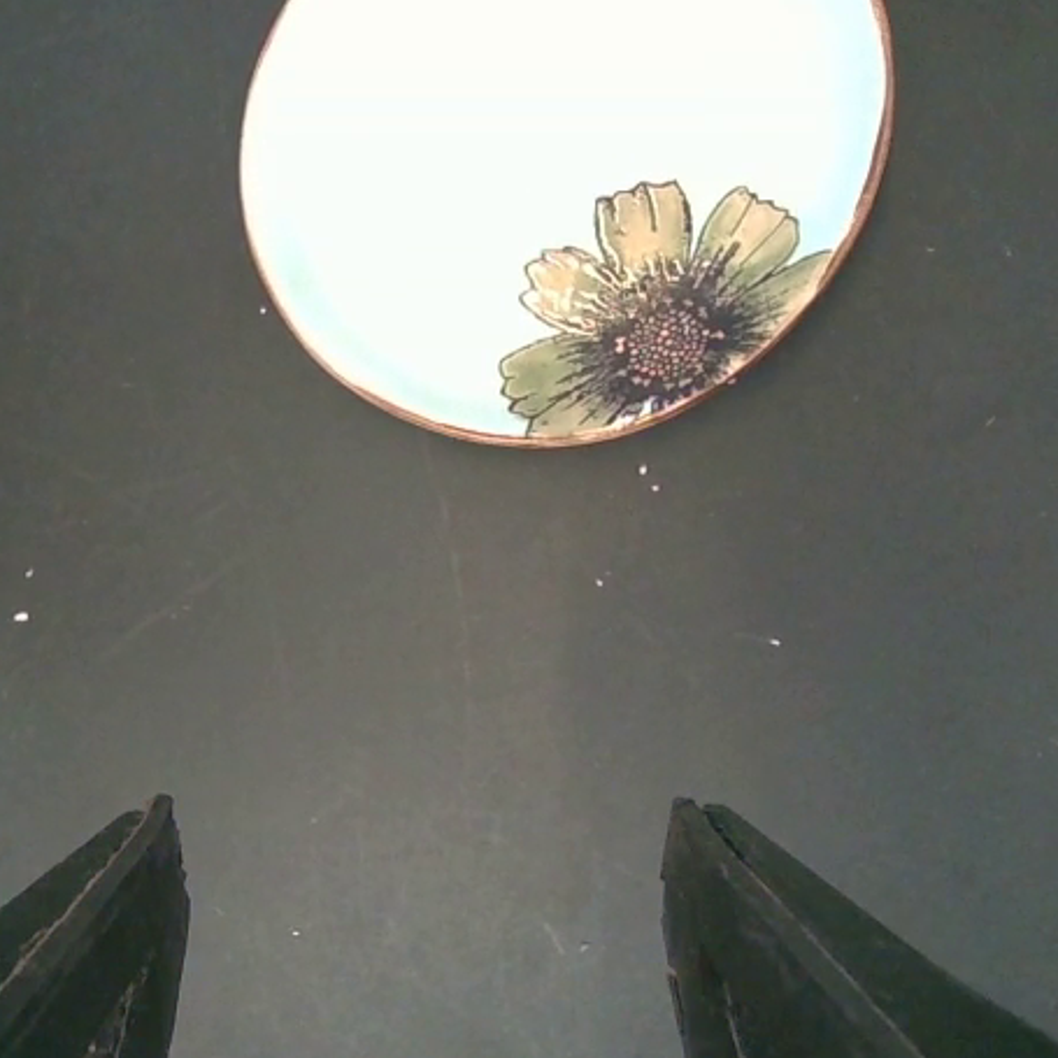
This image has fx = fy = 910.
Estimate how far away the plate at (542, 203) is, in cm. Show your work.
Real size ≈ 19.3 cm
Edge pixels: (245, 211), (866, 211)
Size in the image = 866 − 245 = 621 px
Depth = focal length × real size ÷ size in the image = 910 × 19.3 ÷ 621 = 28.3 cm
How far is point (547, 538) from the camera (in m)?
0.302
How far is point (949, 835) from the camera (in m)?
0.268
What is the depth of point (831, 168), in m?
0.263
